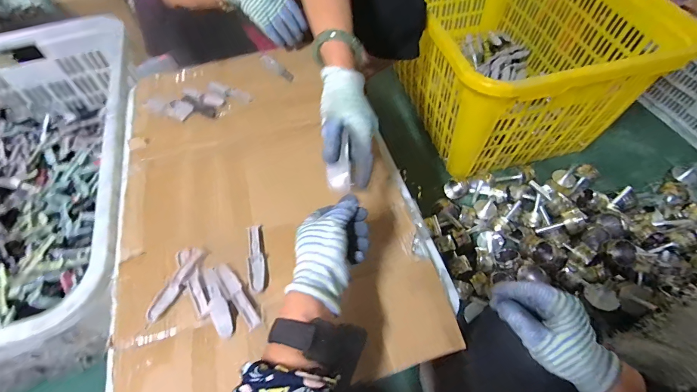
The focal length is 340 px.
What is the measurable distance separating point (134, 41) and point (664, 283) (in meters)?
1.74

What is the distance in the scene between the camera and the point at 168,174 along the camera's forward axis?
1.879 feet

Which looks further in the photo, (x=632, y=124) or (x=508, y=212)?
(x=632, y=124)

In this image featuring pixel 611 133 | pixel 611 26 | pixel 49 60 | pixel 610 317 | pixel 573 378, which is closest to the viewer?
pixel 573 378

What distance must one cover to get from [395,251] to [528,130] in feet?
2.16

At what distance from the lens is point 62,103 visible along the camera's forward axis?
0.99 meters

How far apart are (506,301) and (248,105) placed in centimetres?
54.7

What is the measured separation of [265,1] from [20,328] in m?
0.67

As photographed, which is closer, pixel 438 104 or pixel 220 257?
pixel 220 257

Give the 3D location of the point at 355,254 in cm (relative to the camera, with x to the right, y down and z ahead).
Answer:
(0.8, 6.7, 38.6)

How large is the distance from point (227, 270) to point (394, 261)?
236mm

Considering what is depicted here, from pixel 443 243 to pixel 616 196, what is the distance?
573 millimetres

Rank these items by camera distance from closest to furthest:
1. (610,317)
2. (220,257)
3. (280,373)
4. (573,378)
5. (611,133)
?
(280,373)
(573,378)
(220,257)
(610,317)
(611,133)

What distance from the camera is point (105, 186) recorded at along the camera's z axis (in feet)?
1.92

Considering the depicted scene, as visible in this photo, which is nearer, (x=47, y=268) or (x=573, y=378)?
(x=573, y=378)

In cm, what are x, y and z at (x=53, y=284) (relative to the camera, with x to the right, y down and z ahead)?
(-64.2, 19.2, 74.0)

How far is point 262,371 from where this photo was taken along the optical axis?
28.1 cm

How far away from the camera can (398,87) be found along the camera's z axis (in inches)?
46.15

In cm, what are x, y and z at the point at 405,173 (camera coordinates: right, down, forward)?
(17.8, -6.9, 105.2)

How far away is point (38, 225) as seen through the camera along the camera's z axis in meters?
0.86

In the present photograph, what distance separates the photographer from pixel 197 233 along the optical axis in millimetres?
515

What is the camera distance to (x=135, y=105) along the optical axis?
2.255 ft

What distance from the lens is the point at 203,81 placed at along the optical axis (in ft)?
2.28
